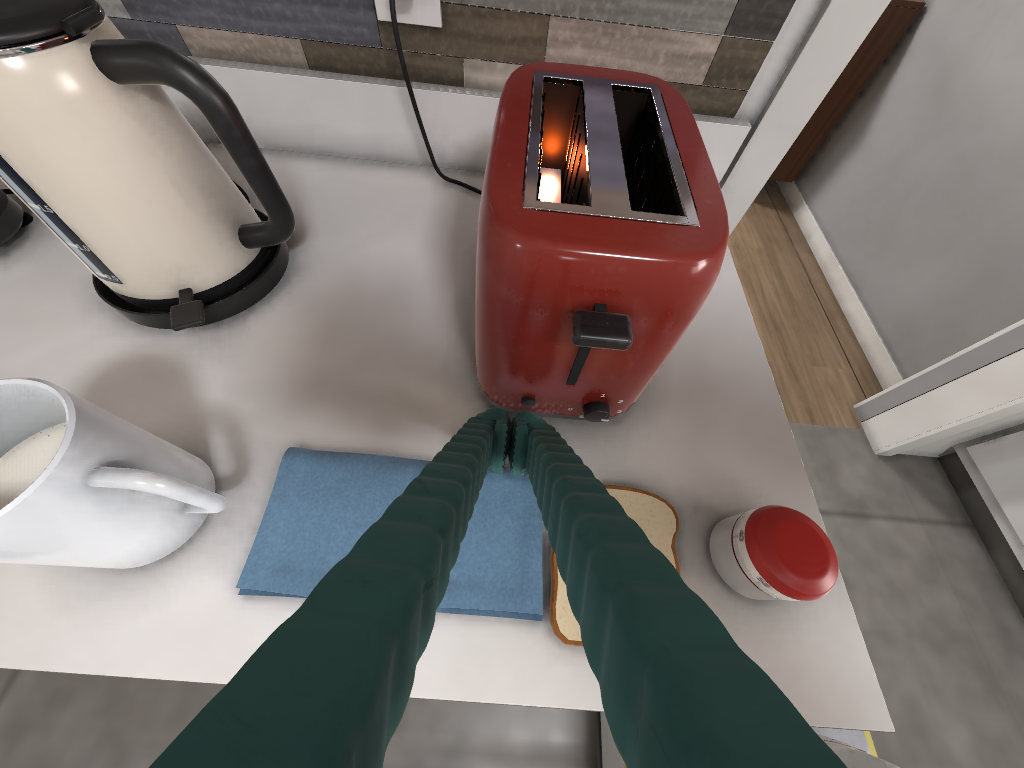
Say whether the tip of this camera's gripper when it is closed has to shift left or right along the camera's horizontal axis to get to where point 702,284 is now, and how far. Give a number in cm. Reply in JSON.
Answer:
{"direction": "right", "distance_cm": 11.3}

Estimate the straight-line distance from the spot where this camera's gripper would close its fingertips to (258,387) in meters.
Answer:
0.25

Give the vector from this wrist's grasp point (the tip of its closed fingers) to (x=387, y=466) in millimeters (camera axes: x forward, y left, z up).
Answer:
(10, 104, -25)

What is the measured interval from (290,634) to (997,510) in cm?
196.9

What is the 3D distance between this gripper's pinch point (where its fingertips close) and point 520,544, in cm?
8.2

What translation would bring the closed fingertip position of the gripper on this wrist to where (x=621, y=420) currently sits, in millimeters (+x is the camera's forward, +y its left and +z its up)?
(58, -110, 10)

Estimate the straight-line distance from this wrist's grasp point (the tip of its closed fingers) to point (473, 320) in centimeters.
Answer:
16.5

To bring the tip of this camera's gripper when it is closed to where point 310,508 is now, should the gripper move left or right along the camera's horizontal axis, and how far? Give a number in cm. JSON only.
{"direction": "left", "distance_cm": 15.8}

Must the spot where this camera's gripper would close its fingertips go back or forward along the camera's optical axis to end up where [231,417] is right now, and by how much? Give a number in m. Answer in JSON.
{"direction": "forward", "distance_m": 0.032}

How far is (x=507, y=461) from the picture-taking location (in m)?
0.33

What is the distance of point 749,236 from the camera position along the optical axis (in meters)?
2.00

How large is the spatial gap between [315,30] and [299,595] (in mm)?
607

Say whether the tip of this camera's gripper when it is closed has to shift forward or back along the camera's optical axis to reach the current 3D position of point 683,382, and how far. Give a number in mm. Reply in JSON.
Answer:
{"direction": "forward", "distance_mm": 86}

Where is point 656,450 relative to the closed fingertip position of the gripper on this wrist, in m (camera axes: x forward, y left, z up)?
(0.045, -0.139, -0.017)

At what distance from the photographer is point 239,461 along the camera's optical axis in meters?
0.31

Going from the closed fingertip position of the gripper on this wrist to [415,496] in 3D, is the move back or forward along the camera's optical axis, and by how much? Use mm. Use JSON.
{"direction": "back", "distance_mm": 169}

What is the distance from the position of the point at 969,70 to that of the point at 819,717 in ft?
7.58

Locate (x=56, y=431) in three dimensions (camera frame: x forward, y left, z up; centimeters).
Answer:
(23.7, 29.7, -3.1)

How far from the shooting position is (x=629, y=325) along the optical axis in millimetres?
206

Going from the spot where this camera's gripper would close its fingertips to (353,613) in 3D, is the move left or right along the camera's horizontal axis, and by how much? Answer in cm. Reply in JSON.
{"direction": "left", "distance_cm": 2.9}
